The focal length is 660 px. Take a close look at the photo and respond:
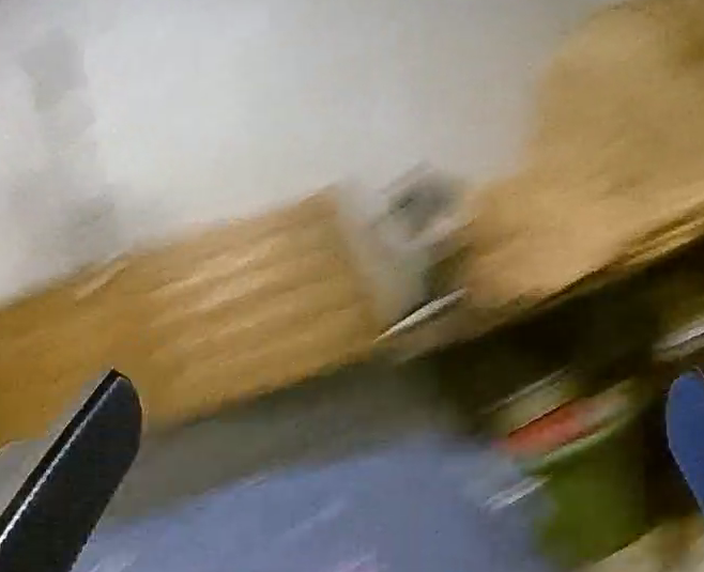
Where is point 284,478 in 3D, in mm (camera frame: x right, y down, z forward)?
(-108, 303, 1000)

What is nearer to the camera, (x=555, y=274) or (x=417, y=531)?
(x=417, y=531)

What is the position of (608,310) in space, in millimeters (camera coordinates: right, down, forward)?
(555, 65, 1367)

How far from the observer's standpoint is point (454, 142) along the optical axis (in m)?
2.078

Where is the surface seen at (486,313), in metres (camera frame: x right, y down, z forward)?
(0.306, 0.067, 1.497)

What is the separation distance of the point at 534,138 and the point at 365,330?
2.651 feet

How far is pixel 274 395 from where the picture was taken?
1.891m

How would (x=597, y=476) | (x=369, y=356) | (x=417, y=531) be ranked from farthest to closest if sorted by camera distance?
1. (x=369, y=356)
2. (x=597, y=476)
3. (x=417, y=531)

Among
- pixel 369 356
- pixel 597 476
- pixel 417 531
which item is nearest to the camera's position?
pixel 417 531

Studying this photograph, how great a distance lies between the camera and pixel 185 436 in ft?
5.519

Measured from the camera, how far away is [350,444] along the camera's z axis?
1.158 meters

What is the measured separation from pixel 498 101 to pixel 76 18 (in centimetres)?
150.5

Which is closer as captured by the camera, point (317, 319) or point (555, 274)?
point (555, 274)

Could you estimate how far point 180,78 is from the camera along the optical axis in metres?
2.062

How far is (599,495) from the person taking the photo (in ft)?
4.111

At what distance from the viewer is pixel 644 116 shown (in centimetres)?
144.9

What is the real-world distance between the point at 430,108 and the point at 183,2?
92.9 cm

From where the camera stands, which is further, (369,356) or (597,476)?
(369,356)

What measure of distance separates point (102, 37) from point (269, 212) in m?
0.862

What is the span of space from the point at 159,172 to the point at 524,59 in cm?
127.5

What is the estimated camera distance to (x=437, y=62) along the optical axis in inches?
81.89

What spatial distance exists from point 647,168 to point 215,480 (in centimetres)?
119.2

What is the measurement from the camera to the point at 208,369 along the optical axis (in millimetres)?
1981
